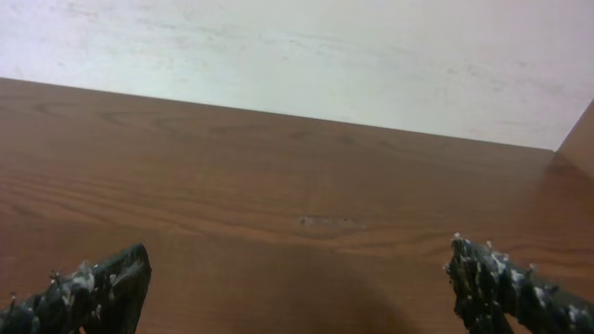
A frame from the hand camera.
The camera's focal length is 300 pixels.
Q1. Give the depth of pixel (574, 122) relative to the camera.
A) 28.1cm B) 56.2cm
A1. B)

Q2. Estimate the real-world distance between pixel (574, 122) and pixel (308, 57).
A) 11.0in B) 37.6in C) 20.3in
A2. C)

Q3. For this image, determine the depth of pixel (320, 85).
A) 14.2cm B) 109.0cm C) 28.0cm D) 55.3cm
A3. D)

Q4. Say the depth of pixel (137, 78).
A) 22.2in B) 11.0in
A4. A)

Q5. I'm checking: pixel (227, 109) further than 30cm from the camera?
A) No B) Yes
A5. B)

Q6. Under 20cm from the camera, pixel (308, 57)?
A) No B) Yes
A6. A)

